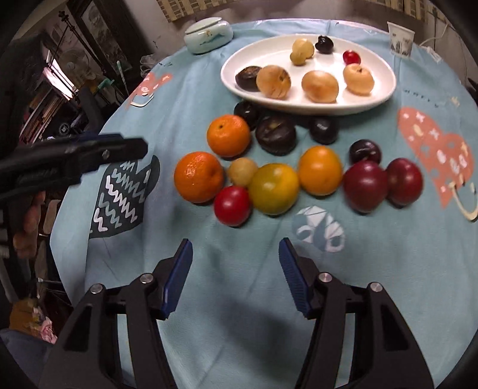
What's the distance to the red tomato from the camera position? Roughly is fine.
Answer: around 141 mm
What's the distance to the yellow-green citrus from the camera position? Roughly is fine.
Answer: around 128 mm
To grasp the yellow-green citrus, what opening width is needed? Roughly is fine.
Answer: around 37 mm
